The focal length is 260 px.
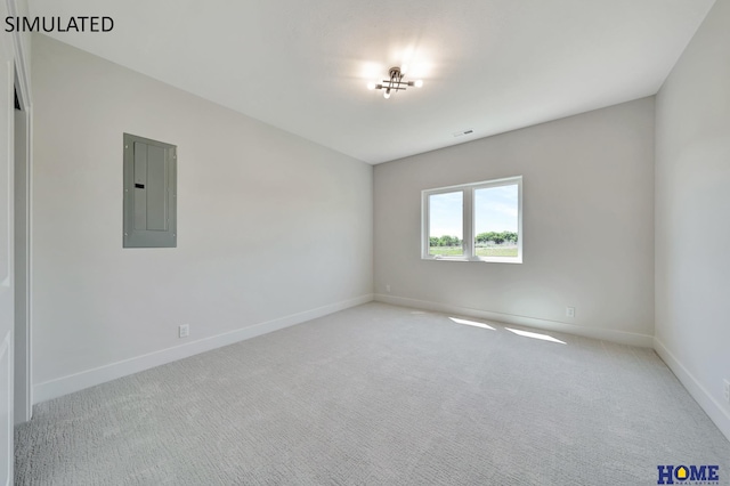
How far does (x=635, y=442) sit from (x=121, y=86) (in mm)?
4528

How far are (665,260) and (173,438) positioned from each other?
4.27m

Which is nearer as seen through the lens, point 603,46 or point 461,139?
point 603,46

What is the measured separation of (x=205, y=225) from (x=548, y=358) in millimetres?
3774

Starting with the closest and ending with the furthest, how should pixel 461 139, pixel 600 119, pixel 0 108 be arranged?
pixel 0 108 → pixel 600 119 → pixel 461 139

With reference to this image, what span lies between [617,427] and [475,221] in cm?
289

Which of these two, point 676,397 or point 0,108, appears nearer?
point 0,108

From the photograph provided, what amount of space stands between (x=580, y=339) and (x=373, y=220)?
11.7 ft

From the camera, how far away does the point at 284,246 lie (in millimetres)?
3631

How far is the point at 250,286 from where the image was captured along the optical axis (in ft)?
10.6

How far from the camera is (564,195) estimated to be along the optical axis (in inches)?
131

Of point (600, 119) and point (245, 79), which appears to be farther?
point (600, 119)

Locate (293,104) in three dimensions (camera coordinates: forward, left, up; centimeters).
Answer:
(294, 79, 154)

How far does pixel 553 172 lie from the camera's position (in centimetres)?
339

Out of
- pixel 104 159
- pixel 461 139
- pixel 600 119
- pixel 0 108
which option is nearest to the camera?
pixel 0 108

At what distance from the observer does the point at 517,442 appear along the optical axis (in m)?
1.54

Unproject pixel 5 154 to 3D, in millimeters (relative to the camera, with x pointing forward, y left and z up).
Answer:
(1031, 1403, 345)

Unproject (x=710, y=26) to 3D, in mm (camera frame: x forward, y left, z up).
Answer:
(1771, -2310, 1447)

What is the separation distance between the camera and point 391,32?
1.93 meters

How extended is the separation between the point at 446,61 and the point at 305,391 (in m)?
2.94

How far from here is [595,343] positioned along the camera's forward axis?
2.98 metres

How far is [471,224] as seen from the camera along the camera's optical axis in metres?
4.15

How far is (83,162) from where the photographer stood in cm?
211
